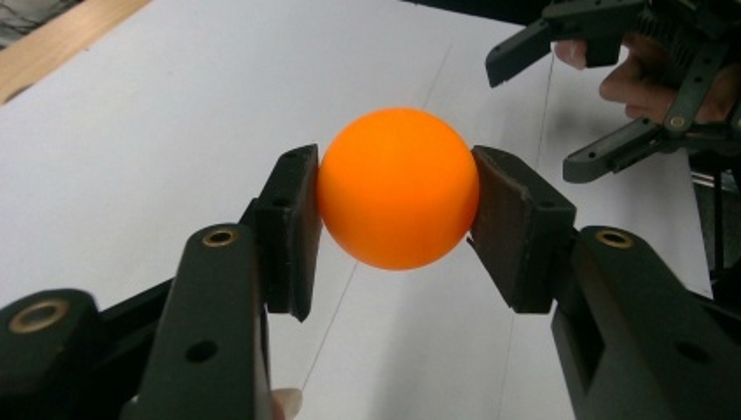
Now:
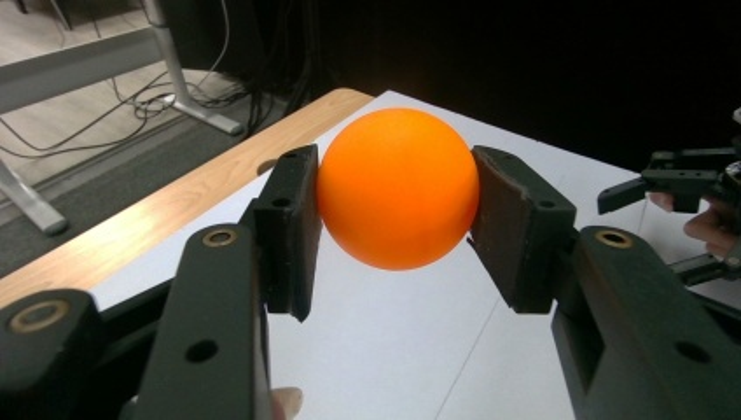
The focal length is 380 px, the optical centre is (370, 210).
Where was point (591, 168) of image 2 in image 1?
[480, 28]
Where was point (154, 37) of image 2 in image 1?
out of view
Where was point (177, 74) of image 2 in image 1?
out of view
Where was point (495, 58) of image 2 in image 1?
out of view
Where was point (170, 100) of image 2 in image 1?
out of view
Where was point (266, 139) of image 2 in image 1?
[21, 54]
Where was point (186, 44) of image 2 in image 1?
out of view
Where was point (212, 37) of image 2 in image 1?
out of view
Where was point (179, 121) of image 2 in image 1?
out of view
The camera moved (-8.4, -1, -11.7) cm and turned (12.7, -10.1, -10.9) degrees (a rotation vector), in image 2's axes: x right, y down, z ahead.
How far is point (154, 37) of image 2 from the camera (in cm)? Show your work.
Match in image 1: out of view, so can't triangulate
Depth by eye ≈ 169.6 cm
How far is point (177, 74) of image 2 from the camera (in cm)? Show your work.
Match in image 1: out of view, so can't triangulate
Depth by eye ≈ 180.5 cm
